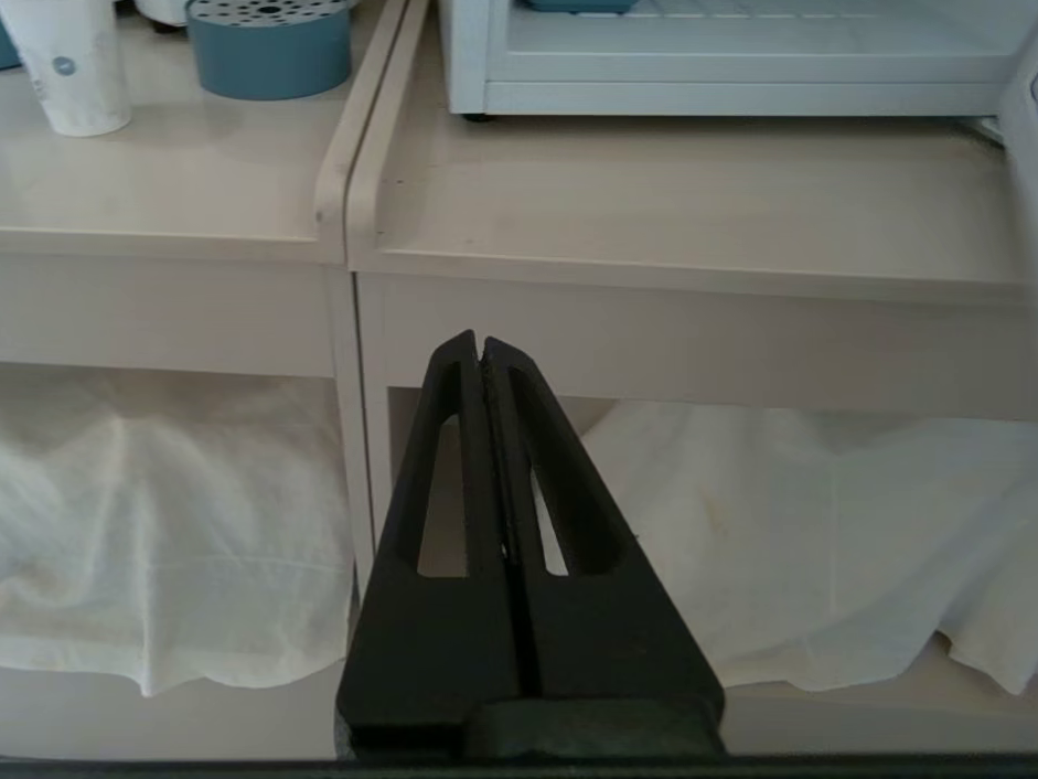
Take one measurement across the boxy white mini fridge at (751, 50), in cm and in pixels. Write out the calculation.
Physical size ≈ 35.0 cm
Opposite edges: (445, 50), (1024, 50)
Size in the image = 1024 - 445 = 579 px
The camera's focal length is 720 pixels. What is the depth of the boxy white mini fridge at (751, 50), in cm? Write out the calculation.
Depth = focal length · physical size / size in the image = 720 · 35.0 / 579 = 43.5 cm
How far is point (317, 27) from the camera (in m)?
0.50
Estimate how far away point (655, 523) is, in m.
0.66
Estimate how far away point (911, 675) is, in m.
0.71
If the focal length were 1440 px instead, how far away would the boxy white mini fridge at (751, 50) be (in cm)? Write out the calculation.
Depth = focal length · physical size / size in the image = 1440 · 35.0 / 579 = 87.0 cm
